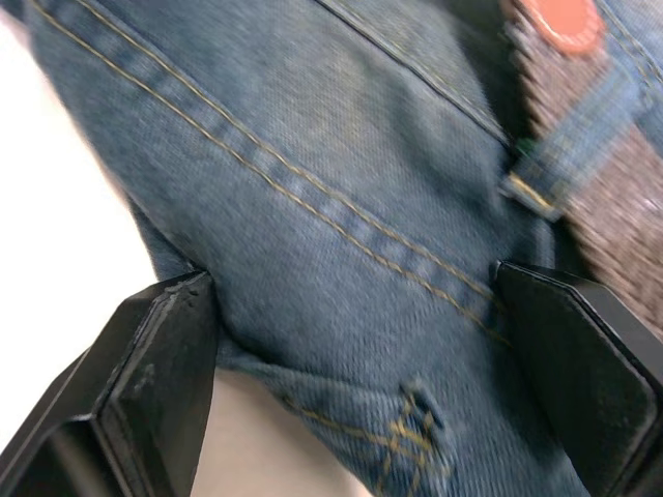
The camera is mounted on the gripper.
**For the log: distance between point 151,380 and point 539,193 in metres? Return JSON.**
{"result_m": 0.089}

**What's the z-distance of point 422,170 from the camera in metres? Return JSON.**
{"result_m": 0.102}

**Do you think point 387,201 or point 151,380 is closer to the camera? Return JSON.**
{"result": "point 151,380"}

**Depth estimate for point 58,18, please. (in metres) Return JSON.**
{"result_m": 0.093}

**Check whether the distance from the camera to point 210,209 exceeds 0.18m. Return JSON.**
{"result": false}

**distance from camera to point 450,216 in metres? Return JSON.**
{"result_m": 0.100}

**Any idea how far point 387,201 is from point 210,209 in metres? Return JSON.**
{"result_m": 0.041}

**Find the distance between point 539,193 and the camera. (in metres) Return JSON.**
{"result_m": 0.094}

